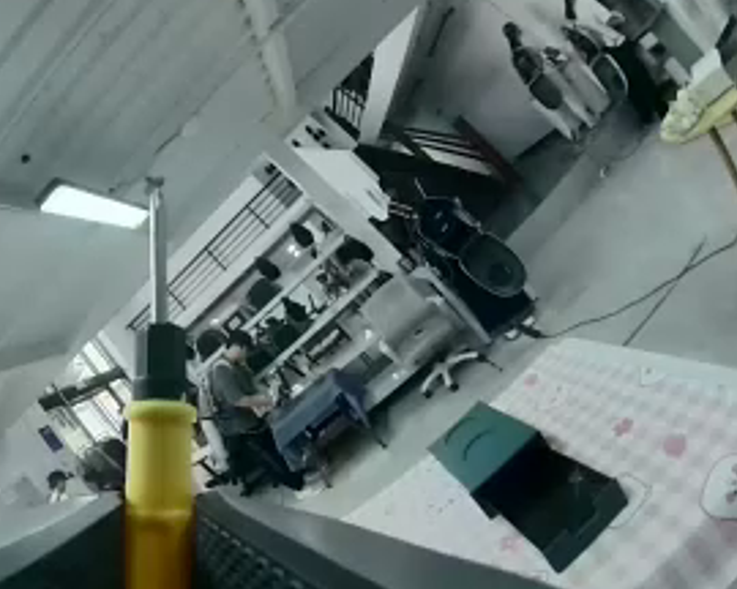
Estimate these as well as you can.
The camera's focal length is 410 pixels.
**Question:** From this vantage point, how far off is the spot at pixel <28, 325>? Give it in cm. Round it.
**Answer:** 294 cm

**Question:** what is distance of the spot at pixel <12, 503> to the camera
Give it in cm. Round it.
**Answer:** 348 cm

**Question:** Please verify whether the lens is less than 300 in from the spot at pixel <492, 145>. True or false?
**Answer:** true

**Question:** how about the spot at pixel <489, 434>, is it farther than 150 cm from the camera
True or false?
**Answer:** false

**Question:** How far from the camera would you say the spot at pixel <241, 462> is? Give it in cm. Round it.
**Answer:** 378 cm

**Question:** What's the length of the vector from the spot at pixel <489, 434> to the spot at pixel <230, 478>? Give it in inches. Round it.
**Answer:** 145 in

